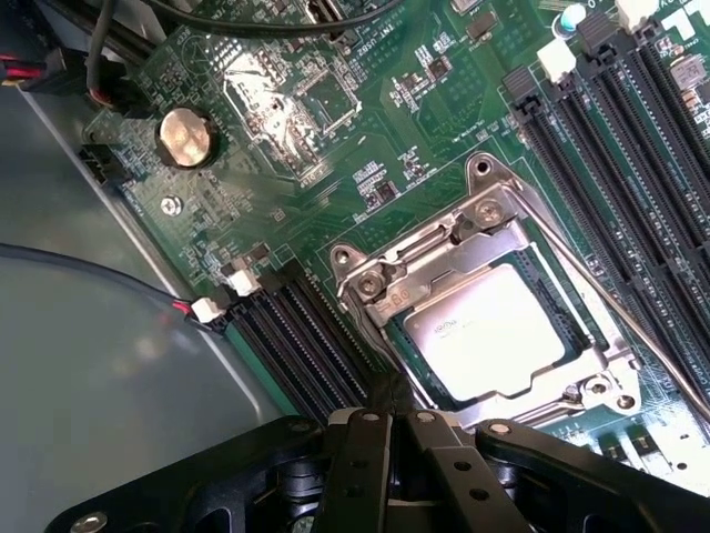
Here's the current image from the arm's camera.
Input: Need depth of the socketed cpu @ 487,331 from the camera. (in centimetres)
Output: 15 centimetres
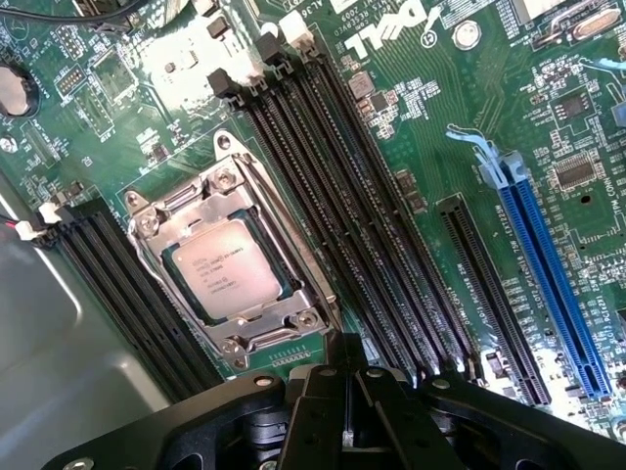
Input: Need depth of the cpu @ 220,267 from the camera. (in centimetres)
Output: 17 centimetres
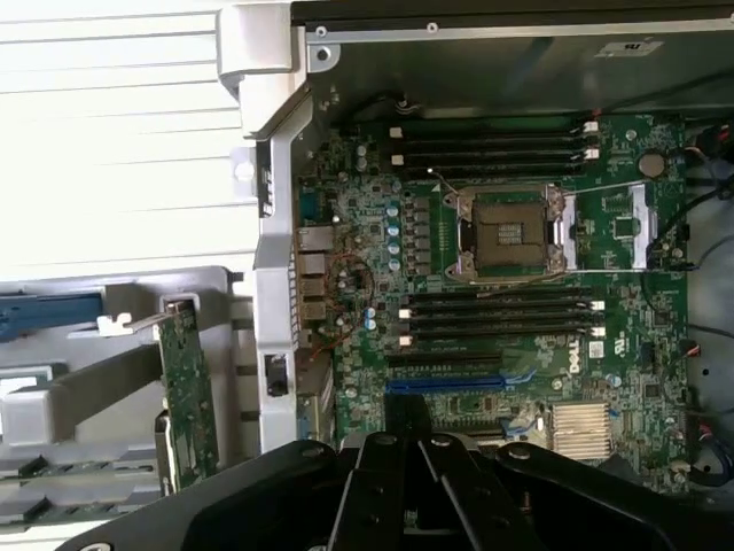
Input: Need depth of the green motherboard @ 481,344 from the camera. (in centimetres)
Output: 36 centimetres
